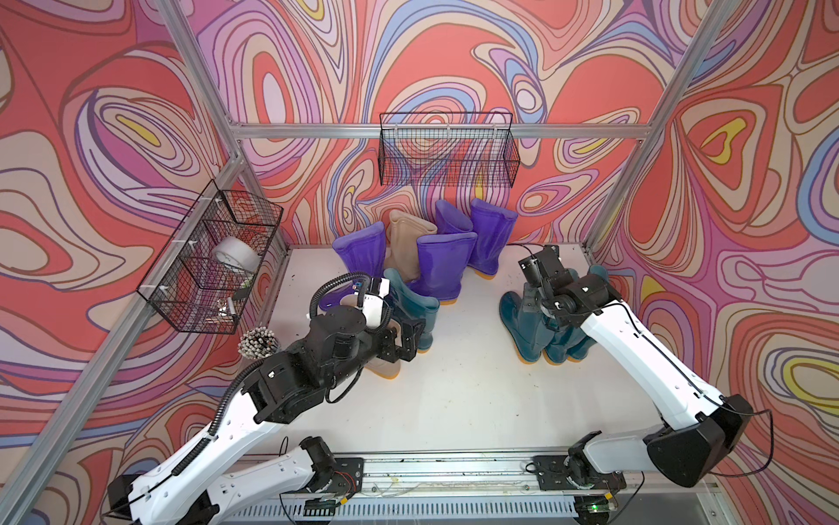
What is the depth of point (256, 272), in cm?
72.4
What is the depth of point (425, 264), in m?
0.94
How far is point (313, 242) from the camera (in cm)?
125.2
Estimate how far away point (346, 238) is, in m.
0.90
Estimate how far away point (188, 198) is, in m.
0.77
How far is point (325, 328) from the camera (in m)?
0.42
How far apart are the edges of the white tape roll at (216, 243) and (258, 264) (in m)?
0.12
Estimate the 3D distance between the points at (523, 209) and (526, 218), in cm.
4.4
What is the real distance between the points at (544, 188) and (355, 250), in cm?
66.9
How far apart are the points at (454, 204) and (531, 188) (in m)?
0.26
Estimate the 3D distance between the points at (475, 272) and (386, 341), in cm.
66.2
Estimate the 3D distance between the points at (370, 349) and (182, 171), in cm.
62.3
